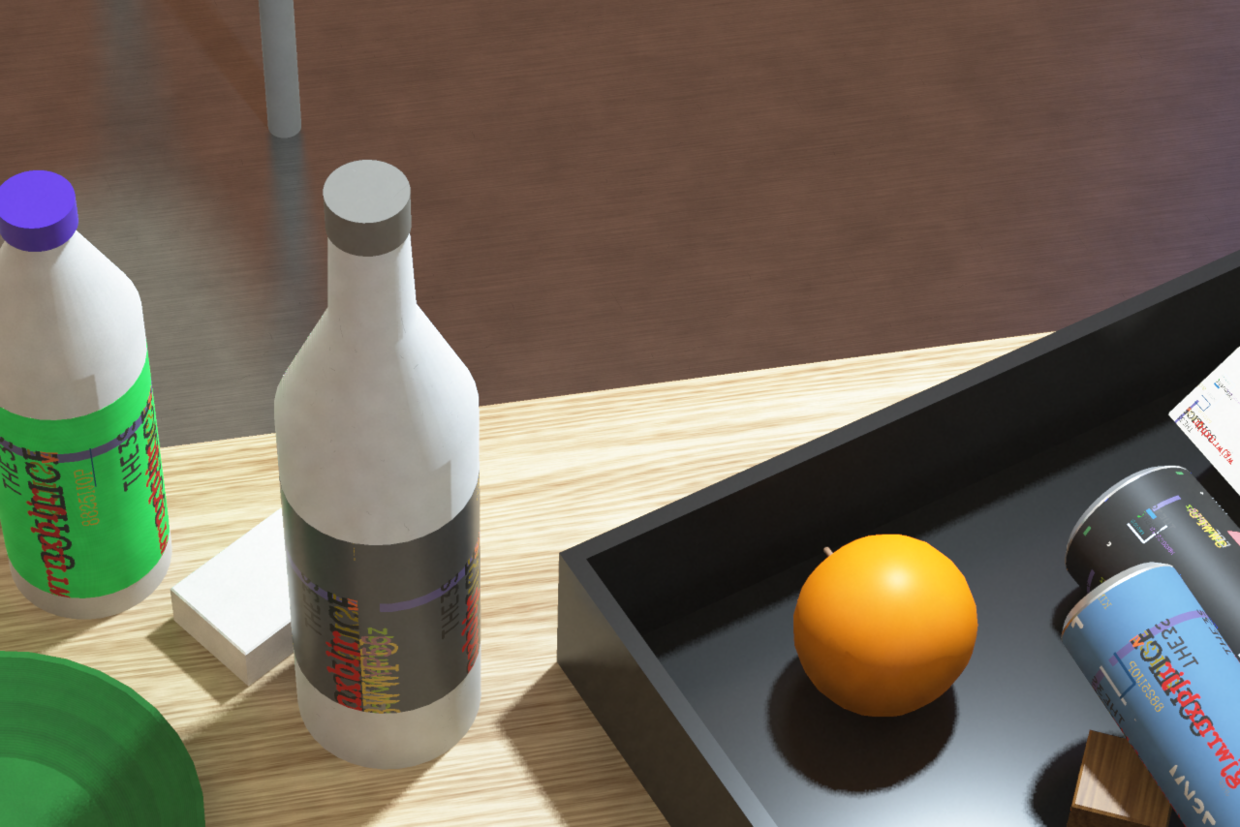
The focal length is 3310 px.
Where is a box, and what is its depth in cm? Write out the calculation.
Location: (241, 602)
Edges: (220, 553), (292, 652)
Size in the image = sqrt((292 - 220)^2 + (652 - 553)^2) = 122 px
Actual size: about 5.2 cm
Distance = focal length * actual size / size in the image = 3310 * 5.2 / 122 = 141.1 cm
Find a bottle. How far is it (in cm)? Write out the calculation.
Location: (380, 497)
Edges: (278, 466), (479, 461)
Size in the image = sqrt((479 - 278)^2 + (466 - 461)^2) = 201 px
Actual size: about 7.4 cm
Distance = focal length * actual size / size in the image = 3310 * 7.4 / 201 = 121.9 cm
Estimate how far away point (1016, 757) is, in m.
1.354
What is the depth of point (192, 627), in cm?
137.9
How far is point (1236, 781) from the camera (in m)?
1.252
